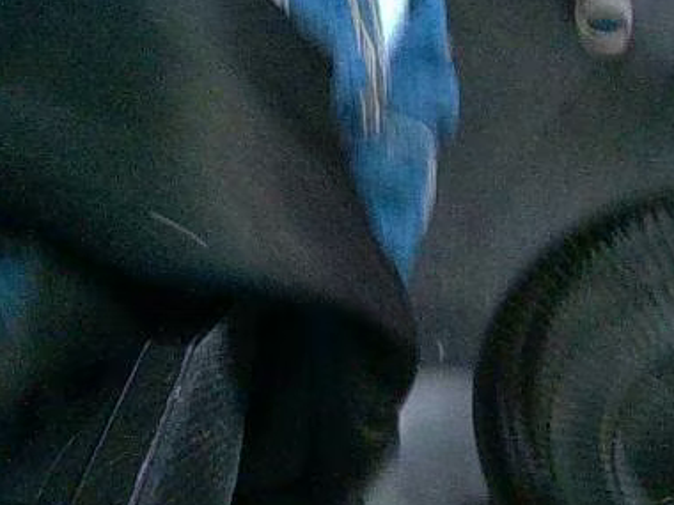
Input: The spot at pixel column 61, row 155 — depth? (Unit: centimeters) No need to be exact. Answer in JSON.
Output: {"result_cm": 10}
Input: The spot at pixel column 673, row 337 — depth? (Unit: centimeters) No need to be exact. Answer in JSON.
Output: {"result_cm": 38}
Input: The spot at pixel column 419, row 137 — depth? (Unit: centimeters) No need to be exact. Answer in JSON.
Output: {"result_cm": 24}
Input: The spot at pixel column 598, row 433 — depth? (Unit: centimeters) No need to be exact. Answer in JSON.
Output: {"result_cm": 42}
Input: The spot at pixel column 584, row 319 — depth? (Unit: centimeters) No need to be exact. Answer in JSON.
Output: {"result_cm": 40}
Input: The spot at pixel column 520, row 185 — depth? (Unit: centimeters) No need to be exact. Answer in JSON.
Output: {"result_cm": 97}
